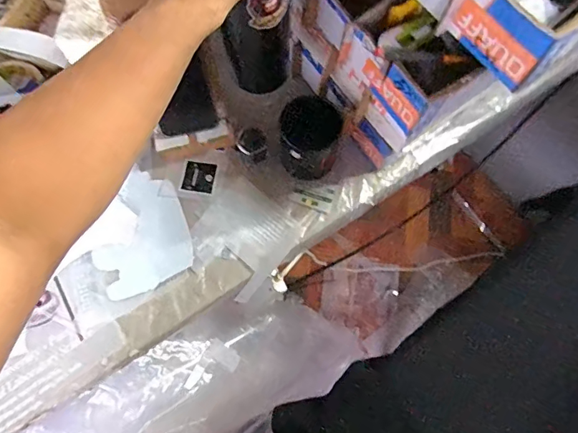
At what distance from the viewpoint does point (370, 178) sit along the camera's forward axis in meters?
0.655

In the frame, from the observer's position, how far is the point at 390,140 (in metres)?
0.578

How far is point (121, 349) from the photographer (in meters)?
0.585

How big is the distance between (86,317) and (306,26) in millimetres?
479

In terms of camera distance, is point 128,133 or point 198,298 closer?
point 128,133

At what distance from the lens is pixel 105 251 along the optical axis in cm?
62.8

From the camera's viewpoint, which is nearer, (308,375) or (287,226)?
(287,226)

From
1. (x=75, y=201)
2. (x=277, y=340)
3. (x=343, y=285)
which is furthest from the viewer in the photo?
(x=343, y=285)

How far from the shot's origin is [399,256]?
145.2cm

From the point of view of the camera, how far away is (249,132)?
656 millimetres

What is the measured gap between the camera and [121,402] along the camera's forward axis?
698 millimetres

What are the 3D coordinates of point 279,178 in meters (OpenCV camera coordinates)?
(-0.013, -0.055, 0.650)

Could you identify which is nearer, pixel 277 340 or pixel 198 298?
pixel 198 298

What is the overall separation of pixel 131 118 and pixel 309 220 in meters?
0.349

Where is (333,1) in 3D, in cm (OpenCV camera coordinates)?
(4.6, -22.1, 46.6)

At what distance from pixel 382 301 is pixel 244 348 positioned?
2.238ft

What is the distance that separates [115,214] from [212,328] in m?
0.286

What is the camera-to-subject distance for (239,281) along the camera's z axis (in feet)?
2.023

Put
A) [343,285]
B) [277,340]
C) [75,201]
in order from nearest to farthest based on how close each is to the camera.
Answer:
[75,201] → [277,340] → [343,285]

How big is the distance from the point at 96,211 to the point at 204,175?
13.30 inches

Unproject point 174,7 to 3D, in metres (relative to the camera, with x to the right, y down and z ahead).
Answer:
(-0.080, -0.147, 0.318)

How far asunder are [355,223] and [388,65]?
104.4 cm

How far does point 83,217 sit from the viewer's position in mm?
316
